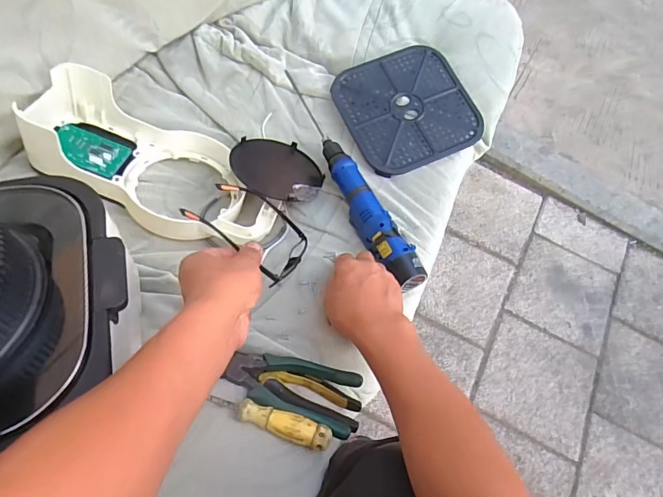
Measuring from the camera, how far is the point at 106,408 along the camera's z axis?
0.284 metres

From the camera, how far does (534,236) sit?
1099 mm

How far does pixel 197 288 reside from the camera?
396 mm

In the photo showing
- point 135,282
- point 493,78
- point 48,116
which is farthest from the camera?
point 493,78

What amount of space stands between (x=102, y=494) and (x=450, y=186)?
1.982 ft

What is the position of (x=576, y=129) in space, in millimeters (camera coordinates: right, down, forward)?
(728, -355, 1260)

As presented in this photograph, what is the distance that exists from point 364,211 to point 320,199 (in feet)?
0.285

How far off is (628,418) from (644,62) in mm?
1210

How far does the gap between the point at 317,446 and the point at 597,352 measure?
80.9 centimetres

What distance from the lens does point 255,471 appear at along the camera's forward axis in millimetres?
444

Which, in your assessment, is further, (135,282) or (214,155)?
(214,155)

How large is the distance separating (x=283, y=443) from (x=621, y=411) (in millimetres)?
836

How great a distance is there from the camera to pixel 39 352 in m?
0.404

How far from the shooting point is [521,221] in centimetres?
111.8

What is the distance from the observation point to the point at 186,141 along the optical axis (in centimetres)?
68.5

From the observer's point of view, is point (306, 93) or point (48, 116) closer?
point (48, 116)

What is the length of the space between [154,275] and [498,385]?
735 mm

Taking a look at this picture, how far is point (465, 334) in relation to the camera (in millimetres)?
985

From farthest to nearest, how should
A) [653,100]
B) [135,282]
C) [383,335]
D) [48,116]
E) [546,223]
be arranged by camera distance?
[653,100] → [546,223] → [48,116] → [135,282] → [383,335]

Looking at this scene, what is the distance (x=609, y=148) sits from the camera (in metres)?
1.224

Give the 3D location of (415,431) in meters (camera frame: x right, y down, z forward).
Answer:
(0.074, 0.160, 0.379)

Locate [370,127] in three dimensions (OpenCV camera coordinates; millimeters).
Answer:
(66, -200, 724)

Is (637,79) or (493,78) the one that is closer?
(493,78)
